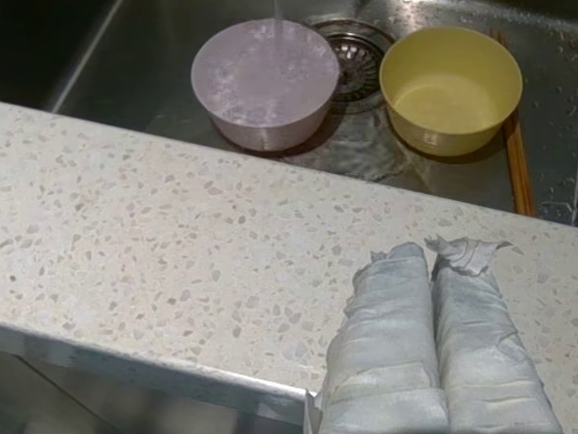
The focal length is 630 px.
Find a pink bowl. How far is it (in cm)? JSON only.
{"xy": [266, 83], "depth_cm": 52.7}
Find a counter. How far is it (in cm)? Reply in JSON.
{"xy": [33, 207], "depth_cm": 24.2}
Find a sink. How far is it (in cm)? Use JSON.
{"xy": [149, 34], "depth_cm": 60.1}
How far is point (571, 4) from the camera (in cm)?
59.1
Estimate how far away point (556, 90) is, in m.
0.572
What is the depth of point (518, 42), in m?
0.597
